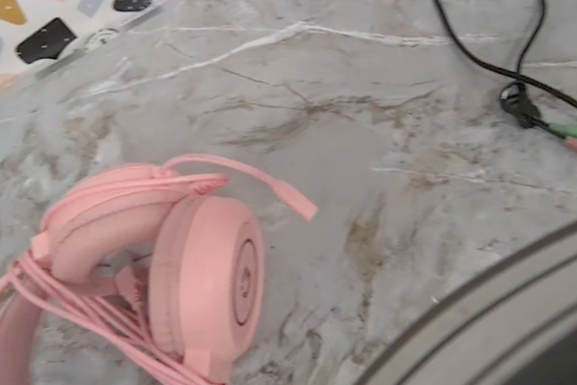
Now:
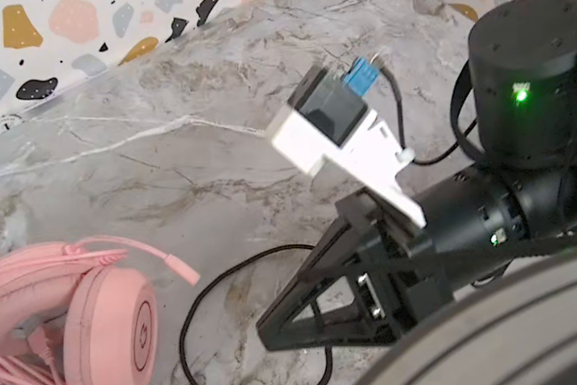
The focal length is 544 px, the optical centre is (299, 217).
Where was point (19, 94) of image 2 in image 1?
[116, 5]
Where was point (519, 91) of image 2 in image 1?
moved
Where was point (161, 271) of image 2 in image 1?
[268, 205]
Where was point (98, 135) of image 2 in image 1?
[199, 48]
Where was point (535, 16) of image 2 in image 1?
moved
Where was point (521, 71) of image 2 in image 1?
moved
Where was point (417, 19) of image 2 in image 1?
out of view
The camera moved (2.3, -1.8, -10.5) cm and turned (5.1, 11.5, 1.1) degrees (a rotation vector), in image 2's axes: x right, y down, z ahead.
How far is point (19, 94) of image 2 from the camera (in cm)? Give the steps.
Match in image 1: (116, 5)
Lens distortion: small, but non-square pixels can throw off triangulation
Depth by eye ≈ 64.3 cm
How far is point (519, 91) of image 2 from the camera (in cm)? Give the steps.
Match in image 1: it moved, so can't triangulate
Depth by eye ≈ 24.7 cm
